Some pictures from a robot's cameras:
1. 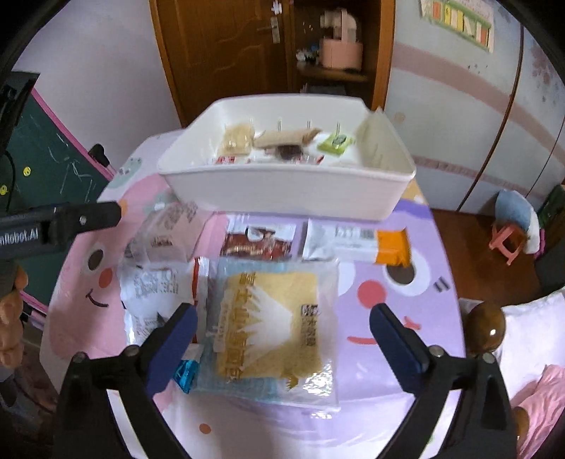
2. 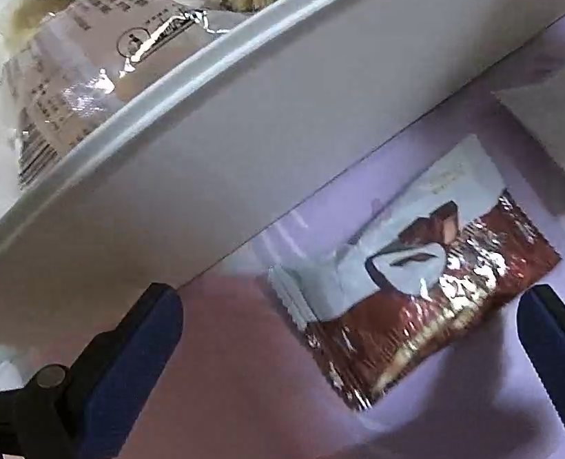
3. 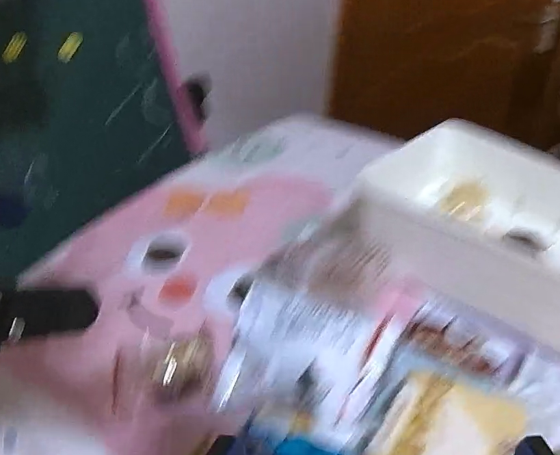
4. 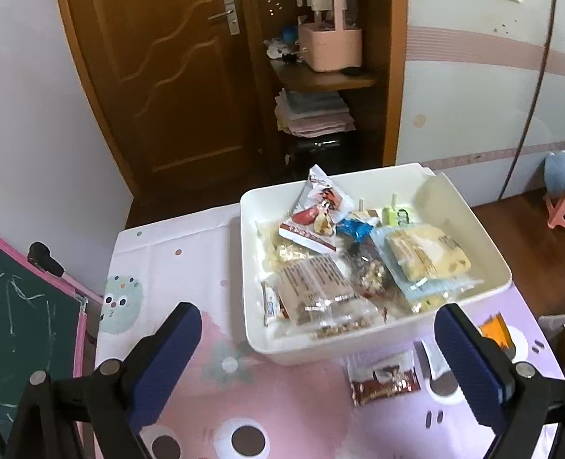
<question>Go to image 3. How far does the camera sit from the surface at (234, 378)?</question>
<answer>26.2 cm</answer>
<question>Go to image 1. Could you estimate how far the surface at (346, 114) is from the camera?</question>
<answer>34.8 cm</answer>
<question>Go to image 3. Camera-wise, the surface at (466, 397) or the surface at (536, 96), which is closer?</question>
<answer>the surface at (466, 397)</answer>
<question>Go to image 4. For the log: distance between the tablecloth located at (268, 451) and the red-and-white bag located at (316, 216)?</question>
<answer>30.4 cm</answer>
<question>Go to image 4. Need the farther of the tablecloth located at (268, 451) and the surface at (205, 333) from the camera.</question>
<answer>the surface at (205, 333)</answer>
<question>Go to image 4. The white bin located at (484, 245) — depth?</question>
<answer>31.5 cm</answer>
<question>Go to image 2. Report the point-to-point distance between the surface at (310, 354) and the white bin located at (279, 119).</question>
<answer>7.7 cm</answer>
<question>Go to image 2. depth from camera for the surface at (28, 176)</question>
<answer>11.2 cm</answer>
